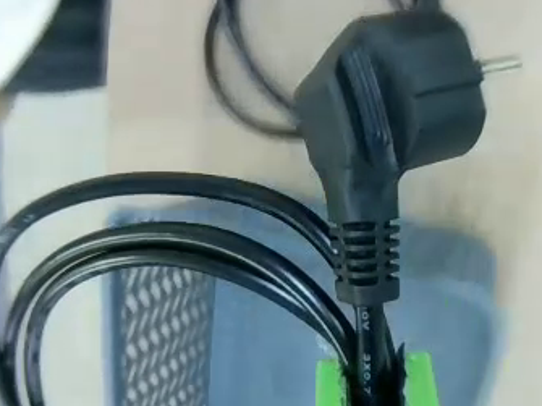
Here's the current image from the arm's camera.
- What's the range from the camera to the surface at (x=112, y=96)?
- 18.1 inches
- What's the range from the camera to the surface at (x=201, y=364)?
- 18.0 inches
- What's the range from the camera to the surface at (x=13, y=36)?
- 17.2 inches
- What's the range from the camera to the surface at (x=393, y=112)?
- 4.8 inches
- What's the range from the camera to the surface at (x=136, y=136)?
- 18.0 inches
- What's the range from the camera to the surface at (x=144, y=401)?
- 15.4 inches
